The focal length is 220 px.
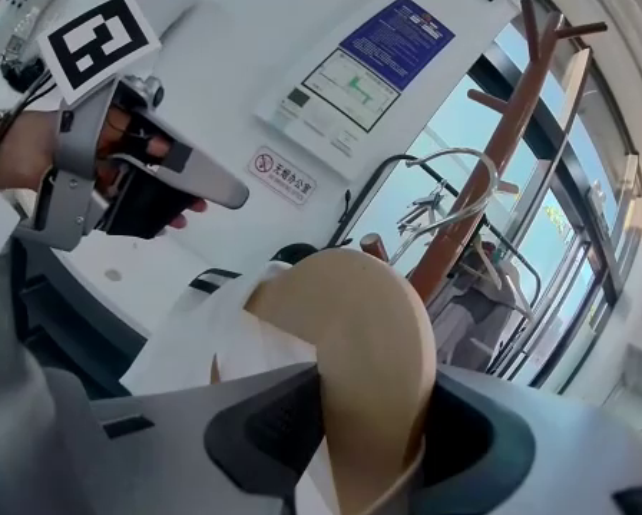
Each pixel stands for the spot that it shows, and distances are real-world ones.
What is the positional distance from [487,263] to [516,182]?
1022mm

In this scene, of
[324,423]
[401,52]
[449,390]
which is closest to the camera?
[449,390]

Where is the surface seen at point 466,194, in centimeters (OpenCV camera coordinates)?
(14.7, -6.6, 18.4)

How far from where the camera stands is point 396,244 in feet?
3.245

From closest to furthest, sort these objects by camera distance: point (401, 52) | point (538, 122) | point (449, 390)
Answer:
point (449, 390), point (401, 52), point (538, 122)

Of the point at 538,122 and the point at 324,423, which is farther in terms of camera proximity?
the point at 538,122

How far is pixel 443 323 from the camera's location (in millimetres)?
753

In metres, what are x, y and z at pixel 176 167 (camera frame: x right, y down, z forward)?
(-0.102, -0.060, 0.137)

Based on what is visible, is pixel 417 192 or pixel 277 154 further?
pixel 417 192

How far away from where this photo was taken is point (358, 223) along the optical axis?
0.964m

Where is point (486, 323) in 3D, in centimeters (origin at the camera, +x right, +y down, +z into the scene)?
(58.3, 24.9, 61.7)

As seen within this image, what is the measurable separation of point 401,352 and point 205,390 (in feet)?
0.234

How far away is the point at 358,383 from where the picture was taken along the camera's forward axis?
7.9 cm

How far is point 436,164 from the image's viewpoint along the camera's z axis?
3.342ft

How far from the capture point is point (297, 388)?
7.6 cm

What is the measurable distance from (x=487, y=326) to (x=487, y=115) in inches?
51.90

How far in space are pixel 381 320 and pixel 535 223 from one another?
1.824 metres

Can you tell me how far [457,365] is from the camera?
64.7cm

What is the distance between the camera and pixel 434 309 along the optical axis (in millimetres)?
808

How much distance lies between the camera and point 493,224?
1.099m

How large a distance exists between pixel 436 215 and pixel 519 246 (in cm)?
110.0

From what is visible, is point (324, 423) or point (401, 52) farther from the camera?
point (401, 52)

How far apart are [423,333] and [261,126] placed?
2.737ft
